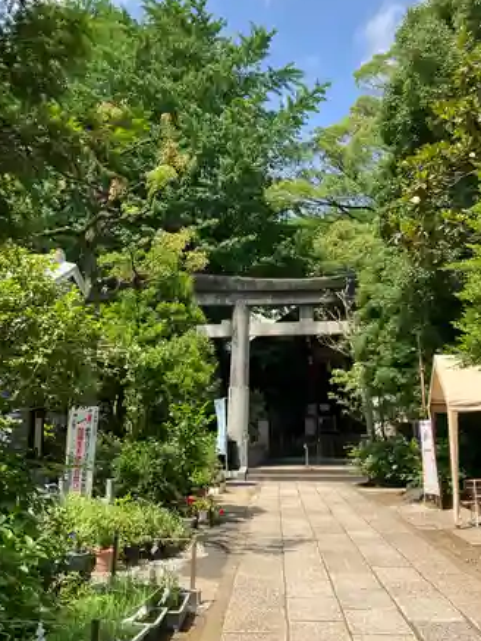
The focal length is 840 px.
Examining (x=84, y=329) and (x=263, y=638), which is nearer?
(x=263, y=638)

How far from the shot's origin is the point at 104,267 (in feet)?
49.4

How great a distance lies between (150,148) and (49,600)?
39.6 feet

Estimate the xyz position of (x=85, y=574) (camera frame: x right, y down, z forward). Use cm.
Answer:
(-125, 204, 693)

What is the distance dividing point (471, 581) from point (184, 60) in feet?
78.1

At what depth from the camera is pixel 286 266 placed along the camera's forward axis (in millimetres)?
27138

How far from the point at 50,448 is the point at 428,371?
29.6 ft

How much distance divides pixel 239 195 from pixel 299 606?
20.3 m

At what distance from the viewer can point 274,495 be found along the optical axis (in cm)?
1902

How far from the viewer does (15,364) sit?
7597mm

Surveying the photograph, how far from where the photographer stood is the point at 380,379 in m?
18.9

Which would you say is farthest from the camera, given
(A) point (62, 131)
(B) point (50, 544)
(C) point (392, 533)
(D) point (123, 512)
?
(C) point (392, 533)

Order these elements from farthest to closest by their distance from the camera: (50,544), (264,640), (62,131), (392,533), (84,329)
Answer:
(392,533), (84,329), (264,640), (50,544), (62,131)

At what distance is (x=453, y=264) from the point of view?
10.4 meters

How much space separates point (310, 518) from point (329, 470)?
11855mm

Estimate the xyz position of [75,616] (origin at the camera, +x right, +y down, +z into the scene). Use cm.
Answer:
(-110, 196, 572)

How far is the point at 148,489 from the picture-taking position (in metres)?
12.0

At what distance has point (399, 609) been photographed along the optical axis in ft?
24.4

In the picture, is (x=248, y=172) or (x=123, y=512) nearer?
(x=123, y=512)

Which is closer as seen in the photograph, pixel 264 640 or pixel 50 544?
pixel 50 544

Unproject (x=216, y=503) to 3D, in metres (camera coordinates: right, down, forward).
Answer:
(-0.44, 3.28, 15.33)

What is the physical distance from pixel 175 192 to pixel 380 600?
62.8 feet

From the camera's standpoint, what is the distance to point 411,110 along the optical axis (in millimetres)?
15460
